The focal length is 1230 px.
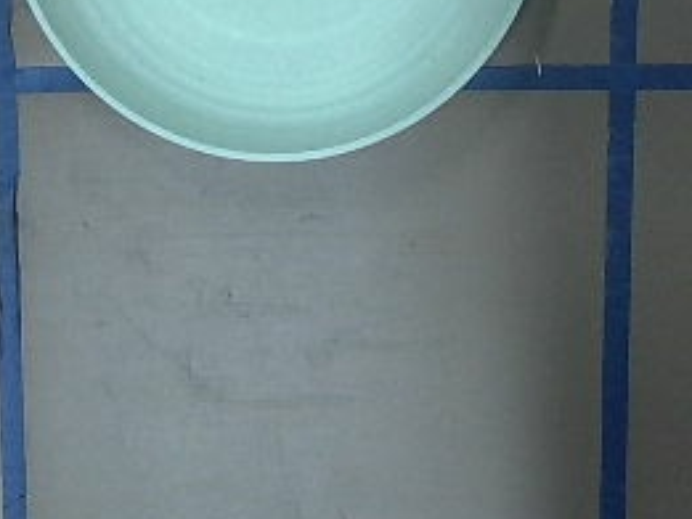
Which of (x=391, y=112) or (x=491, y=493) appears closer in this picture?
(x=391, y=112)

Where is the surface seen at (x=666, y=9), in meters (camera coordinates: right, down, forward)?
(0.121, -0.095, 0.460)

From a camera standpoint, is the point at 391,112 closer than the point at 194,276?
Yes

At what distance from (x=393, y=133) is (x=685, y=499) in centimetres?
18.5

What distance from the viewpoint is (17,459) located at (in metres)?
0.51

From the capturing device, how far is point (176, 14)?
1.535 ft

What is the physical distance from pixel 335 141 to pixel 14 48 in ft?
0.44

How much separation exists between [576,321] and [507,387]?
0.124 ft

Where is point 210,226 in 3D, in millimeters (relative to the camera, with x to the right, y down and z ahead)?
(-54, -13, 488)

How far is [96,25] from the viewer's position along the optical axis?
0.46 meters

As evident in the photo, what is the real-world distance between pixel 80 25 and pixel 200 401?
15.8 cm

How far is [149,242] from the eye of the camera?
19.31 inches

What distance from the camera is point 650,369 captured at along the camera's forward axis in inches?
19.18

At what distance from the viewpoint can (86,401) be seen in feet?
1.66

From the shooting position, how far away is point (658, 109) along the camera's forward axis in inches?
18.39

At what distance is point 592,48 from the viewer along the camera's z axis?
1.523ft

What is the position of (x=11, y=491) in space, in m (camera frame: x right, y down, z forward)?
(-0.138, 0.095, 0.515)

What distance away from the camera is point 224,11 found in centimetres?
46.7

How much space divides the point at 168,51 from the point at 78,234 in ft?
0.27

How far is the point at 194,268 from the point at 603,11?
188mm
